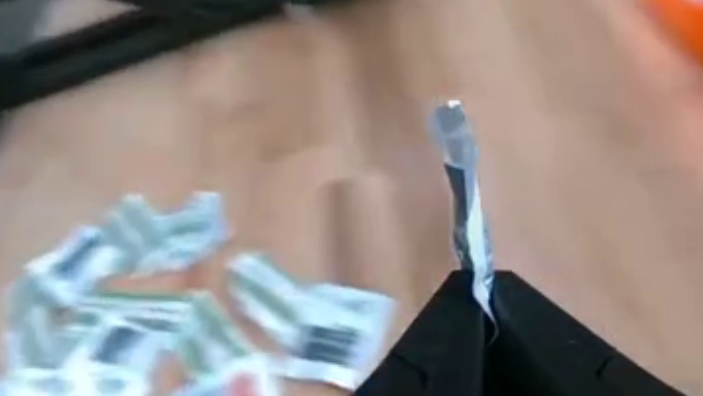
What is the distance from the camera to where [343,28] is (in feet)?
1.769

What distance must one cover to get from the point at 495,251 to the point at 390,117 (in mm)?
141

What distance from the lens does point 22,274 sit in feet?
1.620

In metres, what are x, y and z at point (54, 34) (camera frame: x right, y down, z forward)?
(-0.301, -0.168, 0.685)

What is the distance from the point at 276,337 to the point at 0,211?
308mm

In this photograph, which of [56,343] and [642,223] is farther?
[56,343]

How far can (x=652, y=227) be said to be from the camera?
328 mm

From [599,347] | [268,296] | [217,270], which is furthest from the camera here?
[217,270]

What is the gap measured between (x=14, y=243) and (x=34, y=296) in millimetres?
69

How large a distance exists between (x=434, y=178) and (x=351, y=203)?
0.057 m

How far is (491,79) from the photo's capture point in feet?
1.442

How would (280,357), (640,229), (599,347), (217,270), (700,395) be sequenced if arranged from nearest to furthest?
(599,347) → (700,395) → (640,229) → (280,357) → (217,270)

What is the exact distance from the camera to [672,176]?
1.117 feet

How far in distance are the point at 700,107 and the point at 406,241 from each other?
19.5cm

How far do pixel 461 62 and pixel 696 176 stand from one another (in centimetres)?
19.0

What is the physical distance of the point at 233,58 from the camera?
0.573m

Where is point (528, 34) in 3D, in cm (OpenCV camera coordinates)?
(13.1, -12.0, 45.3)

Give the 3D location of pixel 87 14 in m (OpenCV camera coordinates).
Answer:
(-0.270, -0.190, 0.689)

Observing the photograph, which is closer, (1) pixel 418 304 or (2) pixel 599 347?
(2) pixel 599 347

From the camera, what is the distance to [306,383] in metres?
0.353

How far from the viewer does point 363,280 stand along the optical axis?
0.379 meters

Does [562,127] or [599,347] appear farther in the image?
[562,127]

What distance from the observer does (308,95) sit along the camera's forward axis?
503mm
